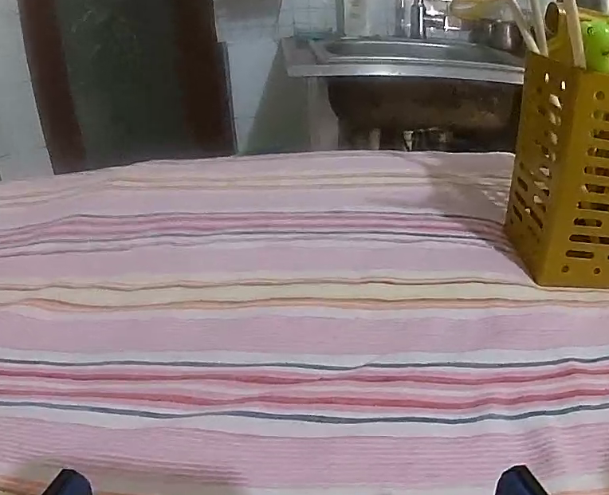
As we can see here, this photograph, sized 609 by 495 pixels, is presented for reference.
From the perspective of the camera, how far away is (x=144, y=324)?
24.0 cm

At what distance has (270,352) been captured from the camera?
0.222 m

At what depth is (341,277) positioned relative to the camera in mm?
273

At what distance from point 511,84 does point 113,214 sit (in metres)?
0.915

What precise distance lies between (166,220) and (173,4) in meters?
1.312

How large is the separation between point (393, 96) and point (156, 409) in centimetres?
98.0

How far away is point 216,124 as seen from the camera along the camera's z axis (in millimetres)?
1576

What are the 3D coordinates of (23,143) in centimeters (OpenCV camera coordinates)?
(-98.4, -40.9, 152.9)

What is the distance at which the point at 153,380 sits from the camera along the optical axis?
8.12 inches

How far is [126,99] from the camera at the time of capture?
1521 mm

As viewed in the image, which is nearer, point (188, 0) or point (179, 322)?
point (179, 322)

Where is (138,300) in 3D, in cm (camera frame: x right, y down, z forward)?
(-9.1, 2.7, 25.8)

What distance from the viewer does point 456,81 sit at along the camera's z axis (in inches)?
40.21

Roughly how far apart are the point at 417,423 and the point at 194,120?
152.5 cm

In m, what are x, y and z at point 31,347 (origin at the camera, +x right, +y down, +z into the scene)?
(-0.143, 0.047, 0.225)

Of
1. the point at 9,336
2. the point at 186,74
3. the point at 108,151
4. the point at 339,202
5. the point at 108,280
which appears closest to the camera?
the point at 9,336

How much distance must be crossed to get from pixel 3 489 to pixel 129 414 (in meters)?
0.065

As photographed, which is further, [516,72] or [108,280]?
[516,72]

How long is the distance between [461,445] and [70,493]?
144 millimetres

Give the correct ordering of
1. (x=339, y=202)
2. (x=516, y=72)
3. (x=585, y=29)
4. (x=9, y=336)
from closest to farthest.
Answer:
1. (x=585, y=29)
2. (x=9, y=336)
3. (x=339, y=202)
4. (x=516, y=72)

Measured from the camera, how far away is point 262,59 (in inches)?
57.56

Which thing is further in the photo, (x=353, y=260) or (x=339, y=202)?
(x=339, y=202)

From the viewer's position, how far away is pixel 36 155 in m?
1.560
